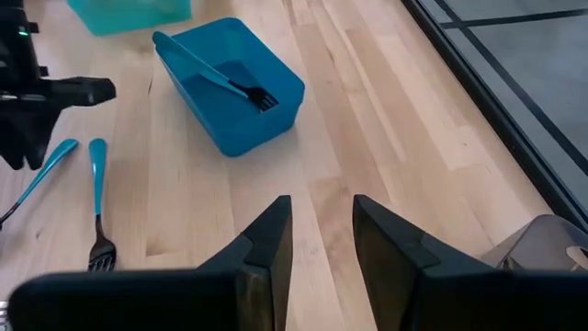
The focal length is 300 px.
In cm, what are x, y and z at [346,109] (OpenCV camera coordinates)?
(7.8, -7.9, 43.3)

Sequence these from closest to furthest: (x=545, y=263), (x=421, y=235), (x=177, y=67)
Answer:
1. (x=421, y=235)
2. (x=545, y=263)
3. (x=177, y=67)

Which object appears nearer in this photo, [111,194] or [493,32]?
[111,194]

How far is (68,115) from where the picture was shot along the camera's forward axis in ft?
1.325

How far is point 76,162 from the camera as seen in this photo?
36.6 centimetres

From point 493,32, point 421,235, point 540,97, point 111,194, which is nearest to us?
point 421,235

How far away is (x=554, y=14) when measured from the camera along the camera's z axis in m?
2.205

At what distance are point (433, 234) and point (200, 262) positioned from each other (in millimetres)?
258

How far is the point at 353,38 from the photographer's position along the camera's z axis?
20.70 inches

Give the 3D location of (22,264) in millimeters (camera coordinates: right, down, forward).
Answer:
(-274, 101, 300)

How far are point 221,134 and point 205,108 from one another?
10.9cm

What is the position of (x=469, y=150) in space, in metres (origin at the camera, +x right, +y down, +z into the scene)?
(0.242, -0.019, 0.405)

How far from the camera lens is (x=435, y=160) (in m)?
0.393

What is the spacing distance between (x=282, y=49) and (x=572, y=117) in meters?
1.938

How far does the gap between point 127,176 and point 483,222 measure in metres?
0.429

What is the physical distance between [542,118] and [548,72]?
0.442m

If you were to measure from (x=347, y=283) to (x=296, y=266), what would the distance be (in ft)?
0.182

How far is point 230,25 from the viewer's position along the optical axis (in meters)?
0.434

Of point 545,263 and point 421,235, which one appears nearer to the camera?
point 421,235

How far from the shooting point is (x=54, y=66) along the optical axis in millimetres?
455

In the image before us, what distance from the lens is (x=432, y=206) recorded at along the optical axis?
357 mm

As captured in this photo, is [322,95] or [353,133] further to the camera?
[322,95]

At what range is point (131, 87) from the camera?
437 millimetres
